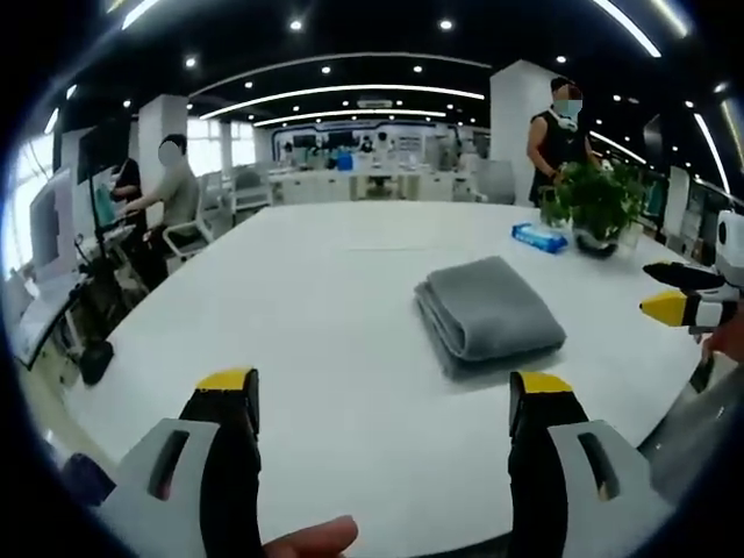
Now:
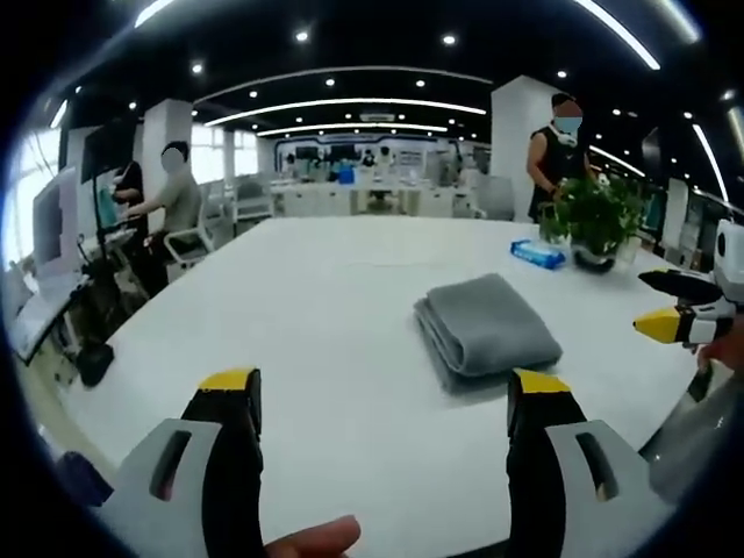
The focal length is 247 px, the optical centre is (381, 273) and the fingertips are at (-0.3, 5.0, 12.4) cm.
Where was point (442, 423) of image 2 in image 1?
[444, 412]
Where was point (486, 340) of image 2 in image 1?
[488, 323]
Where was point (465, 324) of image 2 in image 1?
[466, 307]
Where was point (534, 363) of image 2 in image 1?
[537, 348]
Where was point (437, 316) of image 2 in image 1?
[438, 300]
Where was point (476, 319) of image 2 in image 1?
[477, 301]
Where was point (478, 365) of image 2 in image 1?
[480, 349]
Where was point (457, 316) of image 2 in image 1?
[458, 299]
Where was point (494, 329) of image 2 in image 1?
[496, 312]
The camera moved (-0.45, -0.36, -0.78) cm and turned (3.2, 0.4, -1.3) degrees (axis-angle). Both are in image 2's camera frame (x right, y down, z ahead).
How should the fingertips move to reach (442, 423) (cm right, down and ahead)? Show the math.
Match in image 1: (444, 412)
Lens distortion: too large to triangulate
Depth by eye ≈ 21.5 cm
Right of the camera ≈ 6.3 cm
Down from the camera ≈ 15.6 cm
From the fingertips = (right, down, depth) - fingertips = (6.3, 15.6, 21.5) - (-0.3, 5.0, 12.4) = (6.6, 10.6, 9.1) cm
Between the fingers? no
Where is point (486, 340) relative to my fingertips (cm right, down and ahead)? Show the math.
Match in image 1: (488, 323)
Lens distortion: small
Corrected for the turn = (488, 323) rotated by (-3.2, -0.4, 1.3) degrees = (486, 340)
Parallax in x = 486 - 486 = 0 px, too small to triangulate
Depth by eye ≈ 26.1 cm
Right of the camera ≈ 12.1 cm
Down from the camera ≈ 7.8 cm
From the fingertips = (right, down, depth) - fingertips = (12.1, 7.8, 26.1) - (-0.3, 5.0, 12.4) = (12.4, 2.8, 13.7) cm
Between the fingers? no
